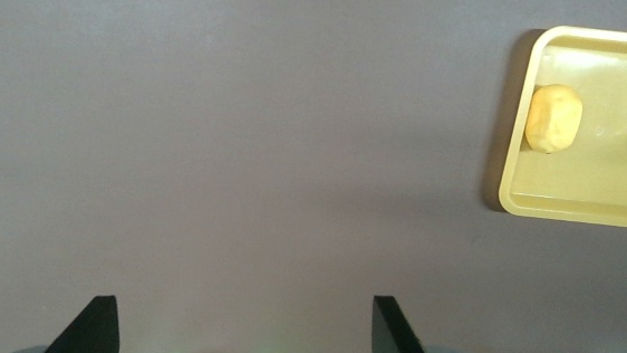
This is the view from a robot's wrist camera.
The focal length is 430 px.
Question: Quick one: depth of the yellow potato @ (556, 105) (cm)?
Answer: 56.4 cm.

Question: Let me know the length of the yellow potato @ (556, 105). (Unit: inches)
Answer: 3.6 in.

